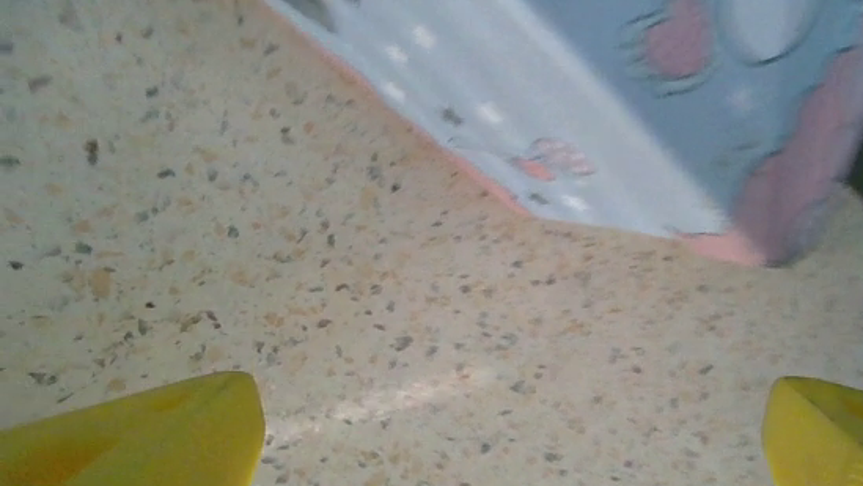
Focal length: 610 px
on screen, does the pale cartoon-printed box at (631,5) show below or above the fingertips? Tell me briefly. The pale cartoon-printed box at (631,5) appears above the fingertips in the camera image.
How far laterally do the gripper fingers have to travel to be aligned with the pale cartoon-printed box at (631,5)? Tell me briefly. For the pale cartoon-printed box at (631,5): 0.016m right.
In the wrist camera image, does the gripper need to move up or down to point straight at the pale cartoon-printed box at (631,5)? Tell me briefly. Direction: up.
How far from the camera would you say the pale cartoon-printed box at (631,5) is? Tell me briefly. 0.085m or so.
